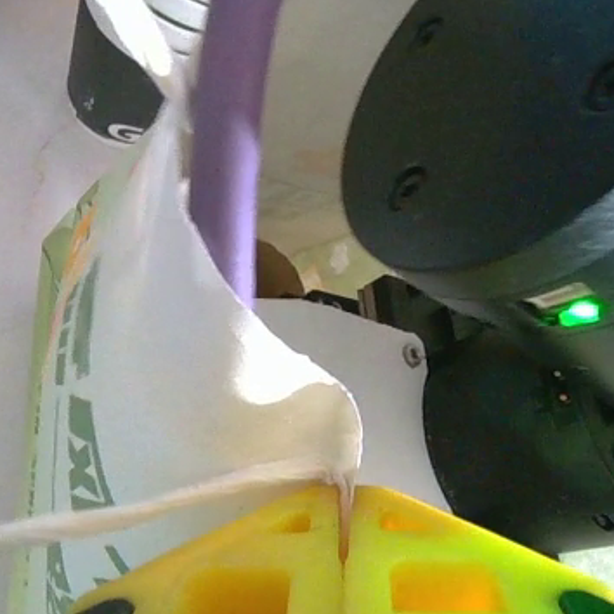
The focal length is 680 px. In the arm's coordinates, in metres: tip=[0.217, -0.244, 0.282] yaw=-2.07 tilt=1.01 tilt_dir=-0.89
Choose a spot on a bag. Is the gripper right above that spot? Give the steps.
Bag: at (212, 375)
Spot straight below the gripper: (31, 578)
Gap right in the image ≈ -0.021 m, after correcting for the viewing angle (in raw pixels, the point is right of the landing spot)
Gap up in the image ≈ 0.017 m
Image right, in the arm's axes = (cos(yaw), sin(yaw)) = (cos(-2.07), sin(-2.07)) = (-0.479, -0.878)
Image up, in the arm's axes = (-sin(yaw), cos(yaw)) = (0.878, -0.479)
Move = gap right * image right + gap up * image up = -0.021 * (-0.479, -0.878) + 0.017 * (0.878, -0.479) = (0.025, 0.010) m
Goal = tip + move = (0.217, -0.244) + (0.025, 0.010) = (0.242, -0.234) m
Distance to move = sqrt(0.025^2 + 0.010^2) = 0.027 m
Lined up (within 0.02 m)? 0.027 >= 0.02, so no
